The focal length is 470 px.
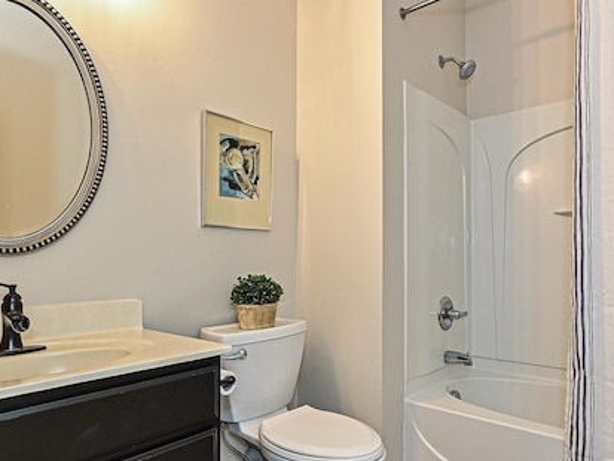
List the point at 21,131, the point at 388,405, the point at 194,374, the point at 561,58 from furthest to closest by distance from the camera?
1. the point at 561,58
2. the point at 388,405
3. the point at 21,131
4. the point at 194,374

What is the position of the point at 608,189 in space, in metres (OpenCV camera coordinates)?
(1.01, -0.14, 1.47)

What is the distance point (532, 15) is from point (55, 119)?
2.30 m

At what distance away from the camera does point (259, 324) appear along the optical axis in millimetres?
1792

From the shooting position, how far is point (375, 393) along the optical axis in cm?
189

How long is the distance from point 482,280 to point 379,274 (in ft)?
3.06

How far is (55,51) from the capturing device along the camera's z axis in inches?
59.7

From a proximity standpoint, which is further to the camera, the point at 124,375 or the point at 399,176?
the point at 399,176

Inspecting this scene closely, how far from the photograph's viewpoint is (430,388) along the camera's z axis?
2.12 meters

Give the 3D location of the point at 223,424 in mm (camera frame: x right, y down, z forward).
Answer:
(-302, 724, 1758)

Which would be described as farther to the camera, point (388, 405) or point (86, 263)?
point (388, 405)

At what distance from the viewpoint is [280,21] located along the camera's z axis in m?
2.23

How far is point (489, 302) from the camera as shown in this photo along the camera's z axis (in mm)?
2488

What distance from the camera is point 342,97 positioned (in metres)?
2.08

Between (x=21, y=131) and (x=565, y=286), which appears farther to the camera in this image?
(x=565, y=286)

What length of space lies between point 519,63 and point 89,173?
84.8 inches

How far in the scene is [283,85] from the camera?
7.29 feet

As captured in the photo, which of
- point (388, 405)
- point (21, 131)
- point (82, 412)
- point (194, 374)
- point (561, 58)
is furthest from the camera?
point (561, 58)

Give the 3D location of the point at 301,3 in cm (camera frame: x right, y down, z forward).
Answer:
(-2, -108, 230)

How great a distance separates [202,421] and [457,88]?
2140 millimetres

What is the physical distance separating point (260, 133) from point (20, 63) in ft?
2.92

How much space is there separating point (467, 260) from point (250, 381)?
146 cm

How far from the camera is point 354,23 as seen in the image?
205 centimetres
